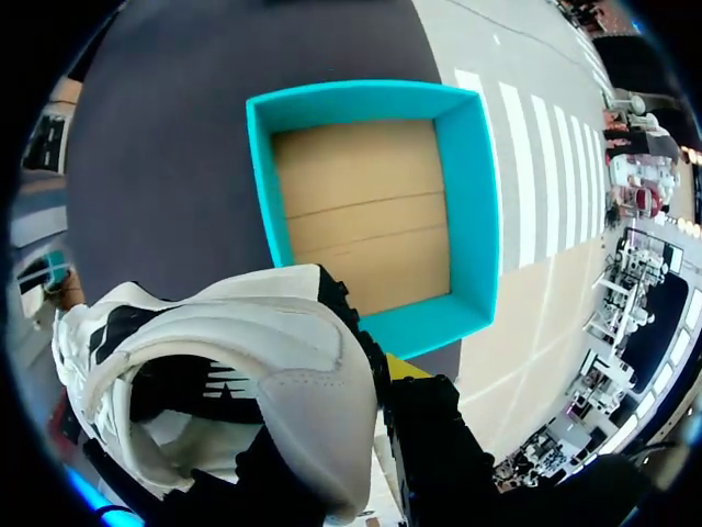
1. How much distance separates the camera from pixel (507,344)?
A. 5415 millimeters B. 3150 millimeters C. 1832 millimeters D. 1065 millimeters
C
2. What is the distance between the camera and pixel (439,99)?
A. 584 millimeters B. 381 millimeters C. 248 millimeters D. 896 millimeters
C
3. How far is pixel (439,99) located from the shoebox located at (472,198)?
A. 78 millimeters B. 161 millimeters C. 334 millimeters
B
4. how far away is the shoebox located at (472,198) from the camera in this shot
A. 324 millimeters B. 715 millimeters C. 481 millimeters
A
5. Assess if pixel (535,415) is at a larger distance from the camera than pixel (487,435).
A. Yes B. No
A
